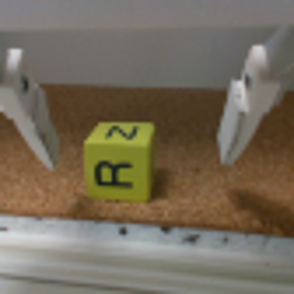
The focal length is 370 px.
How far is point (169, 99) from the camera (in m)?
0.415
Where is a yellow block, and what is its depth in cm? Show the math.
Position in the image: (117, 162)
Endpoints: (85, 162), (148, 162)
Size in the image = 148 - 85 = 63 px
Actual size ≈ 3.4 cm
Distance from the camera = focal length * actual size / size in the image = 370 * 3.4 / 63 = 20.0 cm
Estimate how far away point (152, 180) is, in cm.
21.4
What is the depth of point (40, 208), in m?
0.199
